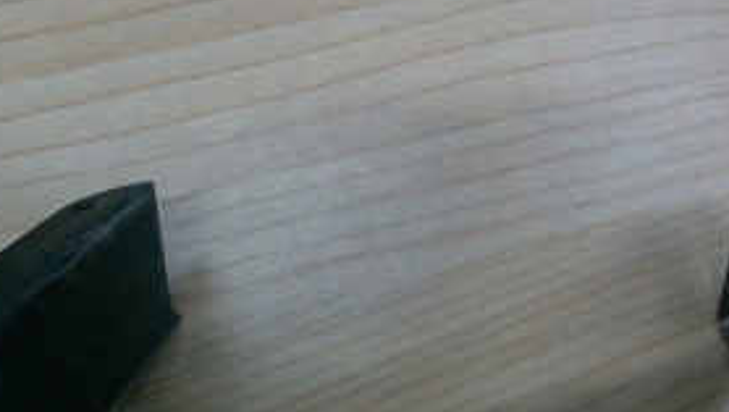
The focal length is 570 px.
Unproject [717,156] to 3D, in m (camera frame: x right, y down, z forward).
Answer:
(0.085, -0.012, 0.133)

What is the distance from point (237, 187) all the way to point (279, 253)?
1.9cm

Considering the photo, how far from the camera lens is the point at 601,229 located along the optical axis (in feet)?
0.413

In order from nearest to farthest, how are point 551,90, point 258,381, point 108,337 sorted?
point 108,337 < point 258,381 < point 551,90

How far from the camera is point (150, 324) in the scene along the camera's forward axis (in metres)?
0.087

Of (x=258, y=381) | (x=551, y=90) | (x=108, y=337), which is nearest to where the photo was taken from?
(x=108, y=337)

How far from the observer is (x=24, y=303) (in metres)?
0.063

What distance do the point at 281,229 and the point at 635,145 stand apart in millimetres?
86

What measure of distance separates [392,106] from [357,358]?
0.059 metres

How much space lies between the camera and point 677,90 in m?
0.139

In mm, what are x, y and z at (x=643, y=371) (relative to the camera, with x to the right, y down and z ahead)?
(58, 34, 115)

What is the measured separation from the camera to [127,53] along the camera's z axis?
0.144 m

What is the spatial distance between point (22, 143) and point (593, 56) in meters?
0.141

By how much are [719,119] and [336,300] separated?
104 millimetres

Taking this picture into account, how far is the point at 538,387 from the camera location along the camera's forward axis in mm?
115

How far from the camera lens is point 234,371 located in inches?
4.60

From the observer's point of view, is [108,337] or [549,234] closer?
[108,337]

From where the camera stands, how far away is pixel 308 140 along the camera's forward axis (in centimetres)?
13.5

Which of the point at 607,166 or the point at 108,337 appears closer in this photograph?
the point at 108,337

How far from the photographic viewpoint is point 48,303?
0.067 m

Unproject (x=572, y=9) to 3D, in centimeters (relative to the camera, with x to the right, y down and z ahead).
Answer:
(5.6, -5.3, 14.8)

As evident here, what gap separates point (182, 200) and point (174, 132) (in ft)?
0.058

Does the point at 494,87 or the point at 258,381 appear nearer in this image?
the point at 258,381
